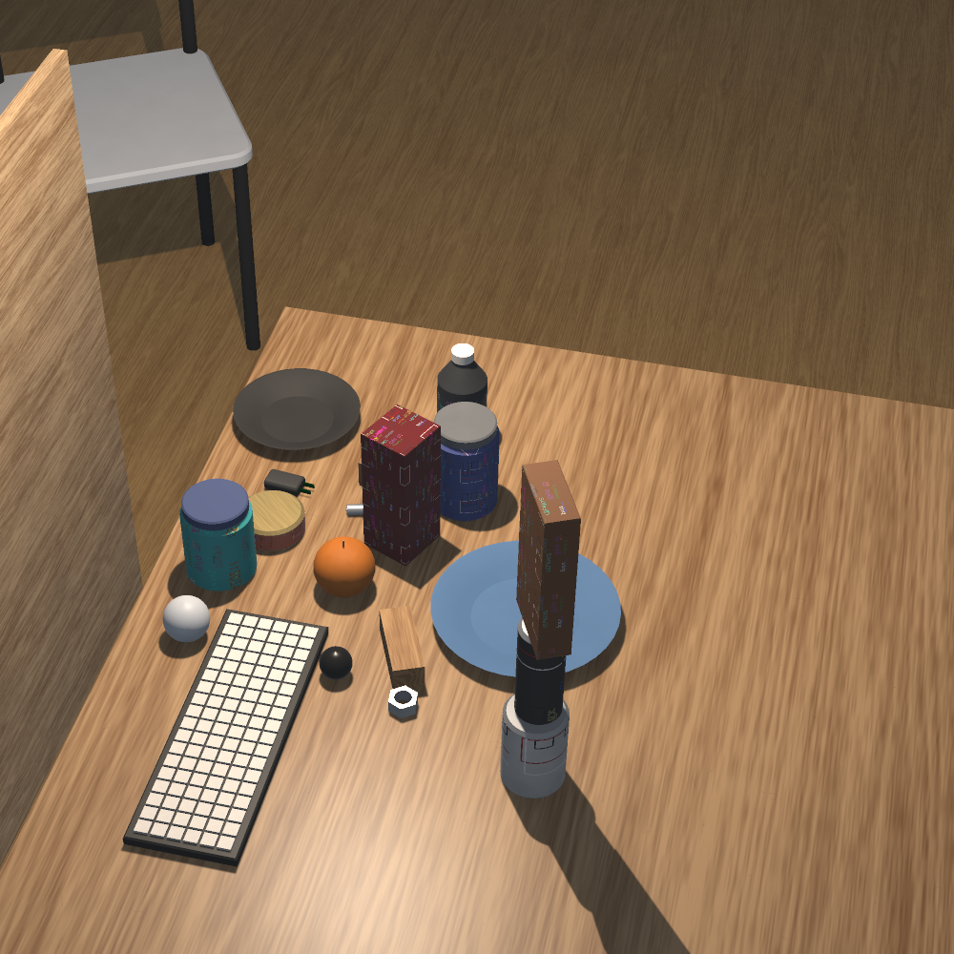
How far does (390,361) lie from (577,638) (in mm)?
597

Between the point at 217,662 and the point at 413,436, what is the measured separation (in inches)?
14.12

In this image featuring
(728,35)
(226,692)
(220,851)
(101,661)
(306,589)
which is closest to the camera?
(220,851)

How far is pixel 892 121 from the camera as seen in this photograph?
14.797 feet

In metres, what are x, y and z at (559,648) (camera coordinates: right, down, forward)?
(0.085, 0.176, 1.976)

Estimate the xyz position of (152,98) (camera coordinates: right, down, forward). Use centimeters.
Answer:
(-61.9, -72.1, 365.3)

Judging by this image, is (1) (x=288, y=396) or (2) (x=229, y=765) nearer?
(2) (x=229, y=765)

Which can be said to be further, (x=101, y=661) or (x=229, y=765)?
(x=101, y=661)

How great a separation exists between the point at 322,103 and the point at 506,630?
246.5 cm

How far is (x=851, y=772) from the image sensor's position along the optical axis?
7.188 feet

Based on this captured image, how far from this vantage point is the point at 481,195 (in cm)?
425.1

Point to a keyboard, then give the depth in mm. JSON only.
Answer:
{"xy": [227, 738], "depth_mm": 2190}

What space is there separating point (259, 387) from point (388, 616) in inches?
19.48

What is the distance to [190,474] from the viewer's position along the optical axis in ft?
11.636

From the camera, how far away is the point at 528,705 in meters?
2.068

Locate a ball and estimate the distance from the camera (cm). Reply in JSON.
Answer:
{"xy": [186, 618], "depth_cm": 228.6}

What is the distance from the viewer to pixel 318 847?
2.099 m

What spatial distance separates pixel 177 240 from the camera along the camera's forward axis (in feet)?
13.455

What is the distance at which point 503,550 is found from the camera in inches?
95.48
